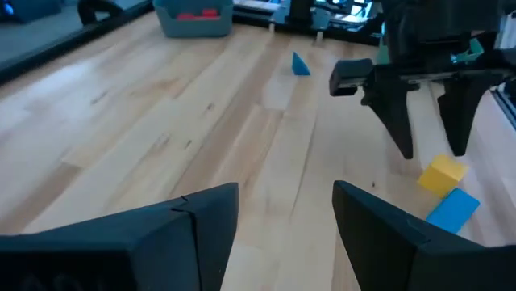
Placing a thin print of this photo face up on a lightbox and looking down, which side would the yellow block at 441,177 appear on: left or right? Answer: Right
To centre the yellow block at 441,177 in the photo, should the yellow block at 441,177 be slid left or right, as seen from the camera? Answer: Left
